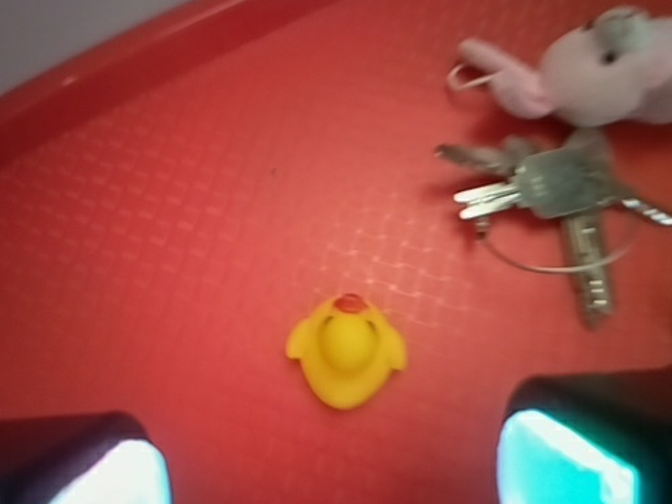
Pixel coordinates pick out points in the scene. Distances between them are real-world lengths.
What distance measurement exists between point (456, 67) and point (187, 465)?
16.9 cm

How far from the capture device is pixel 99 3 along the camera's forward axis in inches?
6.07

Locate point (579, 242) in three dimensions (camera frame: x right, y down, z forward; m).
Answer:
(0.083, -0.003, 0.151)

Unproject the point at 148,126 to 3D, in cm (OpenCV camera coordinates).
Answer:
(-7.0, -4.7, 16.7)

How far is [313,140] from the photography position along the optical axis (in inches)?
6.50

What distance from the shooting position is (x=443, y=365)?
0.480ft

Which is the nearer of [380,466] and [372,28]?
[380,466]

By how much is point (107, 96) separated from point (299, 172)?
0.259 ft

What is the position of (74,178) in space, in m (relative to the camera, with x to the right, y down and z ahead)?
(-0.096, -0.027, 0.163)

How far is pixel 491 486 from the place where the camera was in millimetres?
139

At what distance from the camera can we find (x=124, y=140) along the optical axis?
16.6 centimetres

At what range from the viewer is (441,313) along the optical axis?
15.0 cm

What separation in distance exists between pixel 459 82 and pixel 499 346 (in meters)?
0.10

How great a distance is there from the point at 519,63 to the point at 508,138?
0.03 meters

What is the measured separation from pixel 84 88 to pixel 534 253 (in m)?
0.17

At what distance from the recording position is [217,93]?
6.69 inches

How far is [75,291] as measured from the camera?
153mm

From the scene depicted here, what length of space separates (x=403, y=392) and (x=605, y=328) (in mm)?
73

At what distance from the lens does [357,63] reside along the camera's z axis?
172 millimetres

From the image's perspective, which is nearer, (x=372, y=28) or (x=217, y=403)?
(x=217, y=403)
